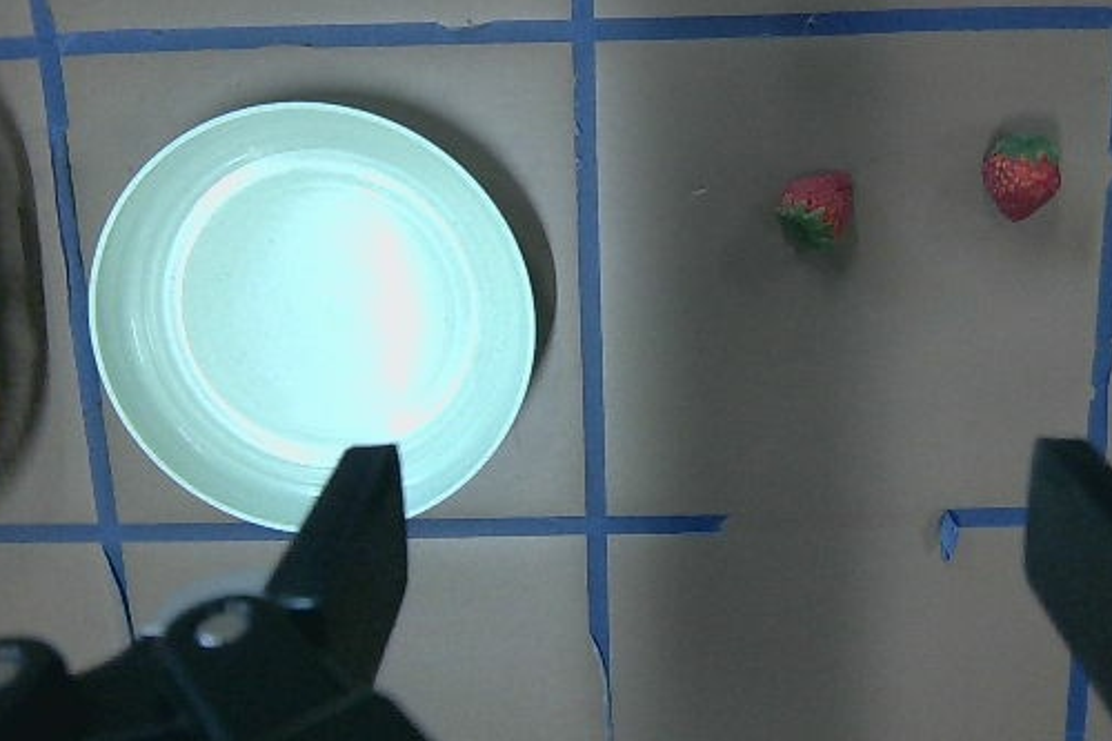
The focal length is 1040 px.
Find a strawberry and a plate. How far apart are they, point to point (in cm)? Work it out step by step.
Strawberry: at (1024, 163), depth ≈ 43.7 cm
Plate: at (312, 290), depth ≈ 47.4 cm
Offset in the image plane ≈ 31.5 cm
Depth offset = 47.4 - 43.7 = 3.7 cm
Total distance = √(offset in the image plane² + depth offset²) = √(31.5² + 3.7²) = 31.7 cm
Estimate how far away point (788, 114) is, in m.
0.46
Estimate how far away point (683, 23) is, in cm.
45.3
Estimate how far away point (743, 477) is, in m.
0.50
